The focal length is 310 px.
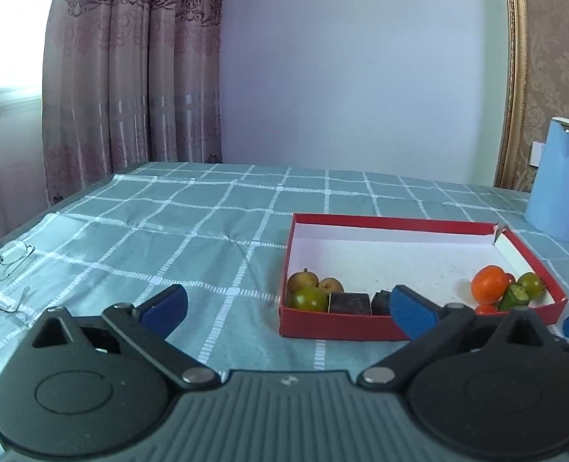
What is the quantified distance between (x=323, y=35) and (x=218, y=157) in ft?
2.410

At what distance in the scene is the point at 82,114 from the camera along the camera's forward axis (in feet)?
2.458

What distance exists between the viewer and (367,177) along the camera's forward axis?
670mm

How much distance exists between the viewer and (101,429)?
0.132 feet

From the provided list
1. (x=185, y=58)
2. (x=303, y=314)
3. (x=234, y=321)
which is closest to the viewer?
(x=303, y=314)

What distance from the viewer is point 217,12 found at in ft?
3.613

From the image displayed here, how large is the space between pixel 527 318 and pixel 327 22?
125.2 cm

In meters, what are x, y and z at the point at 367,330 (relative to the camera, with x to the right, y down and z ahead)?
(0.066, 0.080, 0.230)

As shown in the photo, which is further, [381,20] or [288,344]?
[381,20]

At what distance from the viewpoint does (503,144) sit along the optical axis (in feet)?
2.748

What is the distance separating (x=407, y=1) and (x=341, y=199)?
93.2 cm

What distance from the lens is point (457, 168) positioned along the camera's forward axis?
103.6 centimetres

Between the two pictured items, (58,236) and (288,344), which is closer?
(288,344)

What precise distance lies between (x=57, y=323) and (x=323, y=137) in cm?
121.8

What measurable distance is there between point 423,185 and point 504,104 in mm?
643

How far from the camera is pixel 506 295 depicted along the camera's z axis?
0.249 m

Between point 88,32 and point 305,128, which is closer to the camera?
point 88,32

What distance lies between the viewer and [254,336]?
0.806ft

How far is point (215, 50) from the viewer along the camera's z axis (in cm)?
117.8

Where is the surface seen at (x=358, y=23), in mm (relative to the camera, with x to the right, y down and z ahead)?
(281, -789, 957)

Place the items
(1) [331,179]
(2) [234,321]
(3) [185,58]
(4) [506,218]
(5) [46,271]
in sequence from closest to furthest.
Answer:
1. (2) [234,321]
2. (5) [46,271]
3. (4) [506,218]
4. (1) [331,179]
5. (3) [185,58]

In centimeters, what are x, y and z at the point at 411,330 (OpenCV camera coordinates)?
(5.1, 4.0, 11.1)

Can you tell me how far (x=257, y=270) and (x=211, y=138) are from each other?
1.160 meters
